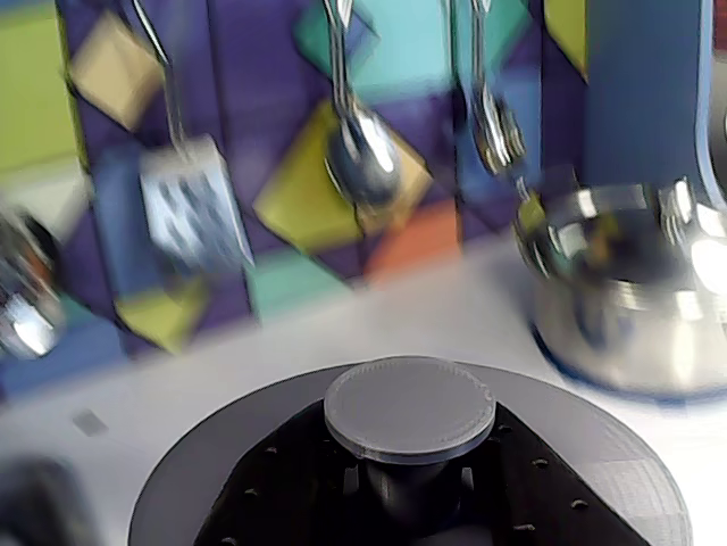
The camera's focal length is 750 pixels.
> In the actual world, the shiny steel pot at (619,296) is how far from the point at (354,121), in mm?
131mm
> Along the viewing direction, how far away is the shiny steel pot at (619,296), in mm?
236mm
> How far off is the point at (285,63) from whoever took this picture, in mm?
303mm
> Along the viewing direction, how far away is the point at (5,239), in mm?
257mm
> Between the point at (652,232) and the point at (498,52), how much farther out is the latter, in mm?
83mm
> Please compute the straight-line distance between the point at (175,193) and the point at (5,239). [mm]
65mm
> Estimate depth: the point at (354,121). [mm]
304mm
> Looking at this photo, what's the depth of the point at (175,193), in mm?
286mm
